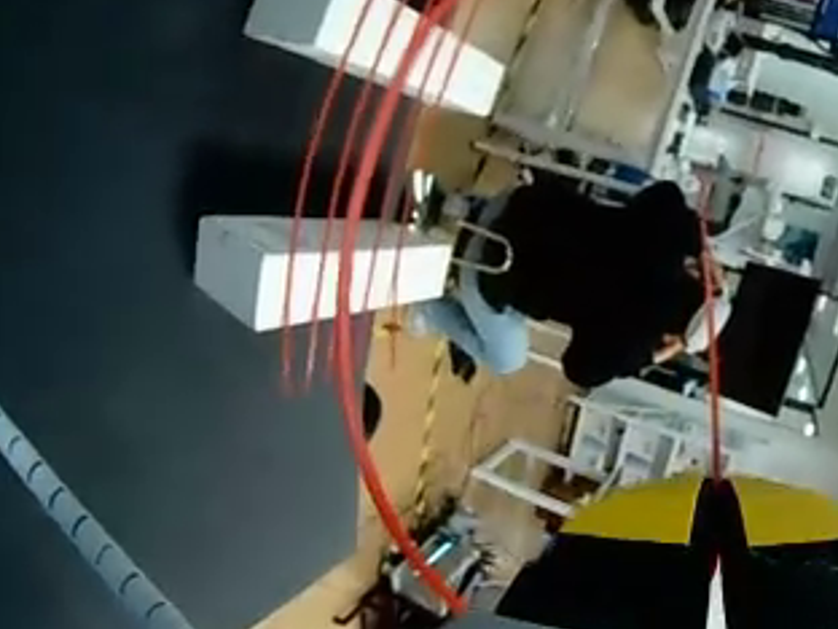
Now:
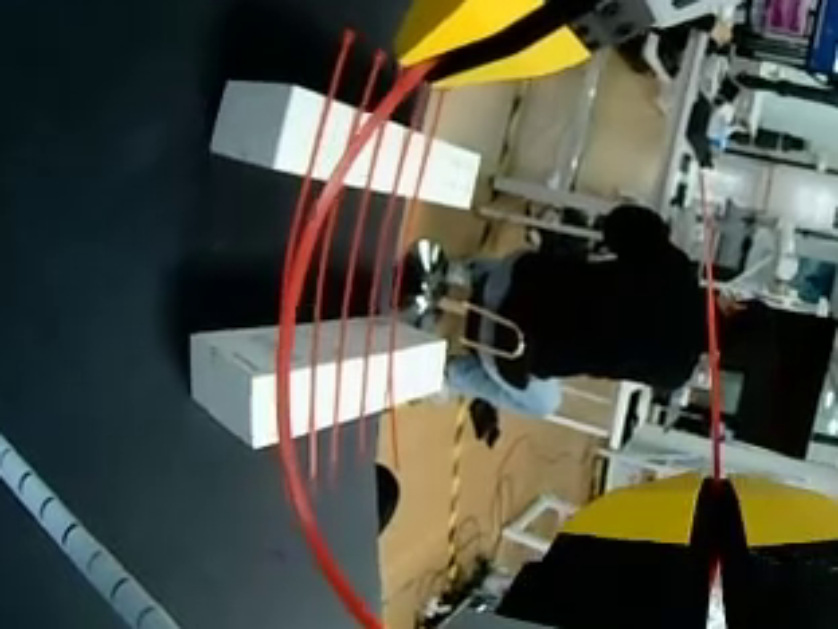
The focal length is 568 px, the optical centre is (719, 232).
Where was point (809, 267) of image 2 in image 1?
[792, 234]
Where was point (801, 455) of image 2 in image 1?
[770, 416]
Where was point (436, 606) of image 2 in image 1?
[402, 541]
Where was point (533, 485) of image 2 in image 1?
[504, 426]
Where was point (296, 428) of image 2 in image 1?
[299, 316]
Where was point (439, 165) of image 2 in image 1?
[466, 69]
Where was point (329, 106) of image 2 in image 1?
out of view
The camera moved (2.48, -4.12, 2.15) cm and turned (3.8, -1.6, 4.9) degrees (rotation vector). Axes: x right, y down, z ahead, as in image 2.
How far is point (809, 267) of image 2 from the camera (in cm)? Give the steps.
Match in image 1: (792, 234)
Lens distortion: small
Corrected for the turn = (792, 234) rotated by (-3.8, 1.6, -4.9) degrees = (810, 265)
Disparity in y = 265 - 267 = -2 px, too small to triangulate
Depth ≈ 563.8 cm
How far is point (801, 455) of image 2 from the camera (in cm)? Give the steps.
Match in image 1: (770, 416)
Lens distortion: too large to triangulate
Depth ≈ 222.0 cm
